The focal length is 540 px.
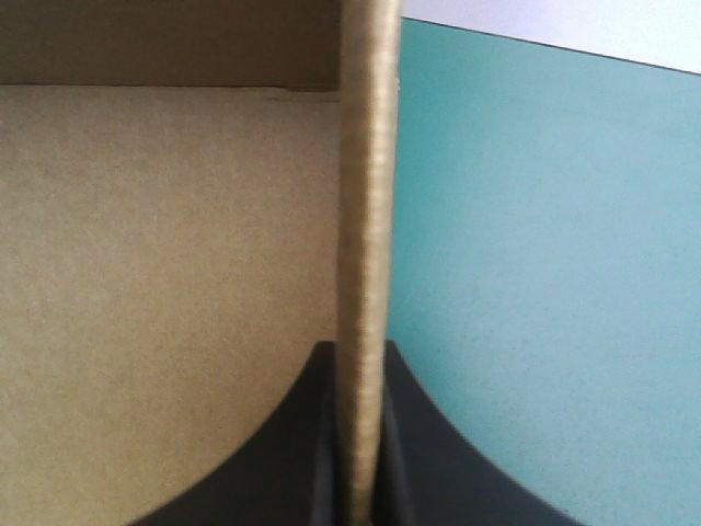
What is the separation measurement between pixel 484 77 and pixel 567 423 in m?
0.25

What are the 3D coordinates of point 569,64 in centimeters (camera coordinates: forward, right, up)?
(40.7, 16.3, 12.9)

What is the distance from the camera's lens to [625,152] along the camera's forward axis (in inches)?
14.86

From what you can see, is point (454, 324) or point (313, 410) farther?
point (454, 324)

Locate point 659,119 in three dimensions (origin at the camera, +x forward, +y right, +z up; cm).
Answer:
(38.1, 21.6, 8.2)

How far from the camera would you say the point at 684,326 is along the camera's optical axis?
0.33m

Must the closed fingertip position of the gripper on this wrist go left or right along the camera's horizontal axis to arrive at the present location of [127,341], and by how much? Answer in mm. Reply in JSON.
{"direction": "left", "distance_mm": 74}

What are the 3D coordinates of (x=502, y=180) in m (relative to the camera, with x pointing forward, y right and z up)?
(0.387, 0.109, 0.041)

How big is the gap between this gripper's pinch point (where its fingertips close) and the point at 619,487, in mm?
265

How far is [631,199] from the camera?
1.198 feet

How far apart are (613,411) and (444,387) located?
99 millimetres

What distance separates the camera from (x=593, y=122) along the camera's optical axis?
39.0cm

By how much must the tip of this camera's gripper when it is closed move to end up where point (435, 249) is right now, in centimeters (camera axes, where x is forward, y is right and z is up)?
(25.6, 5.9, 2.4)

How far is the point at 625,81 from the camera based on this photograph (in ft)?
1.29

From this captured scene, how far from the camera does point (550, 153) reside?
0.39 metres

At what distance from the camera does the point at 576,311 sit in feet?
1.14

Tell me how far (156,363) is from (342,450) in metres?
0.12

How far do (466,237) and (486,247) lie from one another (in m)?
0.02

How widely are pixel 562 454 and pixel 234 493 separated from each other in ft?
1.01

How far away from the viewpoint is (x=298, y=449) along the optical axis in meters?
0.08

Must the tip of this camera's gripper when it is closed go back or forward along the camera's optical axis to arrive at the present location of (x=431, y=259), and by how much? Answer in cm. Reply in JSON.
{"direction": "forward", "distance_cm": 25.4}

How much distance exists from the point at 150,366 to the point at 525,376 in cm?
24.1

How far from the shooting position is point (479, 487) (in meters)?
0.07

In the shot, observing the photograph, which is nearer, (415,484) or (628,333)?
(415,484)

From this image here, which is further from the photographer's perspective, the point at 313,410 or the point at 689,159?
the point at 689,159
